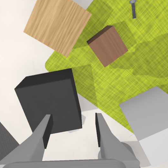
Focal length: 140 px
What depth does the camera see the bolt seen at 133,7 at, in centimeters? 20.8 cm
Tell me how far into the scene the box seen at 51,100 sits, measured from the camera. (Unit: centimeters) 20.8 cm
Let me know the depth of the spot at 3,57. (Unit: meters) 0.232 m
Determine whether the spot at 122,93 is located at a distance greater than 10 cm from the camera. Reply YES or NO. YES
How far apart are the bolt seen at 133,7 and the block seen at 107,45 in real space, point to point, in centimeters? 7.4 cm
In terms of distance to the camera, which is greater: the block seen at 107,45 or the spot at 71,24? the block seen at 107,45
